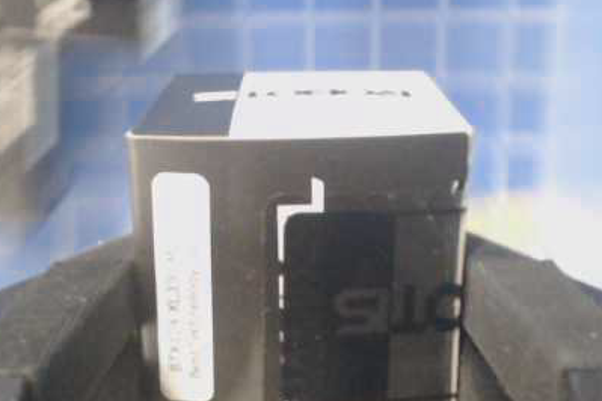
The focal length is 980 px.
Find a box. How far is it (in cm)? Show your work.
Location: (299, 195)
Opposite edges: (139, 288), (459, 288)
Apparent size = 459 − 139 = 320 px
True size ≈ 4.3 cm
Depth = focal length × true size ÷ apparent size = 980 × 4.3 ÷ 320 = 13.2 cm
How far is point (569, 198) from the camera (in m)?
0.35
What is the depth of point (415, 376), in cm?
13.4
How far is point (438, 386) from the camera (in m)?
0.13
